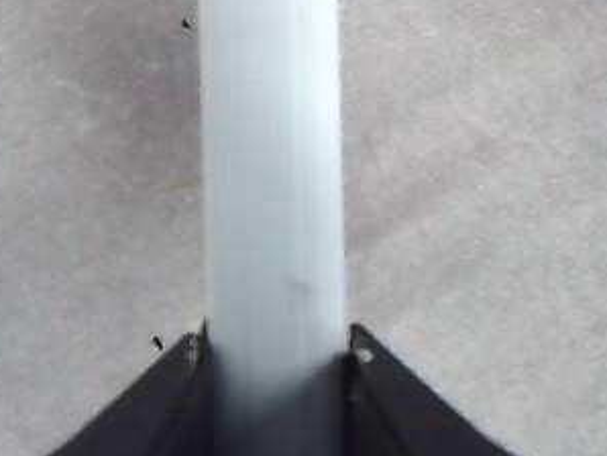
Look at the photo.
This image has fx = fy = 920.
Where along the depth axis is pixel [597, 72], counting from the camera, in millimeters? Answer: Approximately 352 mm.
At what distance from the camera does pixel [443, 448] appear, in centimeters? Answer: Approximately 9.5 cm.
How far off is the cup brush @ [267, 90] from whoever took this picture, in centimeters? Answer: Approximately 11.5 cm.
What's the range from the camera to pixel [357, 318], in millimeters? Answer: Approximately 330 mm.
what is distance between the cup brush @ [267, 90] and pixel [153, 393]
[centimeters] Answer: Approximately 3.9 cm.
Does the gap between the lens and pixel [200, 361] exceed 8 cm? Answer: Yep.
